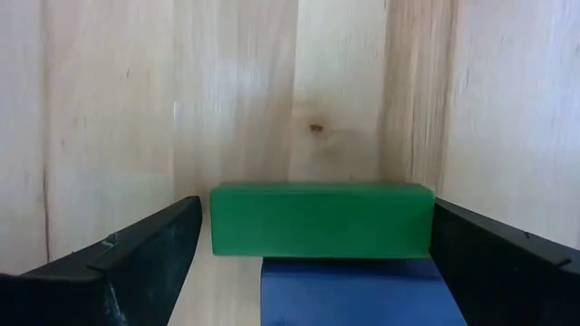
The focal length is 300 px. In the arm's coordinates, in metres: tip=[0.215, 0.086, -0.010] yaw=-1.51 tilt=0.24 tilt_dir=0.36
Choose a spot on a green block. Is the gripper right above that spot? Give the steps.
Green block: at (321, 220)
Where the gripper would land: (316, 211)
Offset right in the image: about 0.001 m
Offset up in the image: about 0.002 m
Image right, in the arm's axes = (cos(yaw), sin(yaw)) = (cos(-1.51), sin(-1.51)) = (0.061, -0.998)
Image up, in the arm's axes = (-sin(yaw), cos(yaw)) = (0.998, 0.061)
Move = offset right * image right + offset up * image up = 0.001 * (0.061, -0.998) + 0.002 * (0.998, 0.061) = (0.002, -0.001) m
Goal = tip + move = (0.215, 0.086) + (0.002, -0.001) = (0.217, 0.085) m
Length of the move = sqrt(0.002^2 + (-0.001)^2) = 0.002 m
Lined up (within 0.02 m)? 0.002 < 0.02, so yes
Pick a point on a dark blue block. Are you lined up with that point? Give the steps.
Dark blue block: at (356, 292)
Where the gripper would land: (316, 211)
Offset right in the image: about 0.014 m
Offset up in the image: about -0.024 m
Image right, in the arm's axes = (cos(yaw), sin(yaw)) = (cos(-1.51), sin(-1.51)) = (0.061, -0.998)
Image up, in the arm's axes = (-sin(yaw), cos(yaw)) = (0.998, 0.061)
Move = offset right * image right + offset up * image up = 0.014 * (0.061, -0.998) + (-0.024) * (0.998, 0.061) = (-0.023, -0.015) m
Goal = tip + move = (0.215, 0.086) + (-0.023, -0.015) = (0.192, 0.071) m
Length of the move = sqrt((-0.023)^2 + (-0.015)^2) = 0.027 m
Lined up (within 0.02 m)? 0.027 >= 0.02, so no
